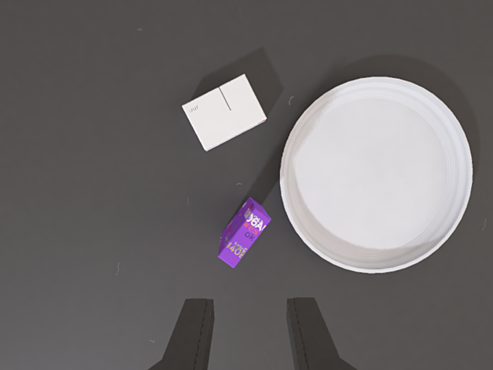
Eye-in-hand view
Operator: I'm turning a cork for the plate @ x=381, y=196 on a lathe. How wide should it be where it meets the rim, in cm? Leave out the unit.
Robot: 16.8
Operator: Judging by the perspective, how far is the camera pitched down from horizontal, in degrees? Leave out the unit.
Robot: 86
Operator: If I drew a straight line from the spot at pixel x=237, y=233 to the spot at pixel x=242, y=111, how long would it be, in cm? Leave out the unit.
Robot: 10.8
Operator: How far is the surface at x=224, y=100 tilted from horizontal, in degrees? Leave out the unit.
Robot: 0
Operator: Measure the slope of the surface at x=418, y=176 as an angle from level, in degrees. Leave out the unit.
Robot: 0
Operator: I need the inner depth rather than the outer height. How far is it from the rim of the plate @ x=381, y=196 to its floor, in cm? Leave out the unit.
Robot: 1.1
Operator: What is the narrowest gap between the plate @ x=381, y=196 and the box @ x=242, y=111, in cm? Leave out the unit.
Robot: 2.4
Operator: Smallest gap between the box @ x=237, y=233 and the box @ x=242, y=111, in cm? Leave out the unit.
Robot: 5.5
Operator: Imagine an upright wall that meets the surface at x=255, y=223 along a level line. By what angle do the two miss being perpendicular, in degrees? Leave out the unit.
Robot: 0
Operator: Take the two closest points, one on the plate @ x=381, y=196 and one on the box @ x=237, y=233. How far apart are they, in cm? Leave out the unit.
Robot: 1.9
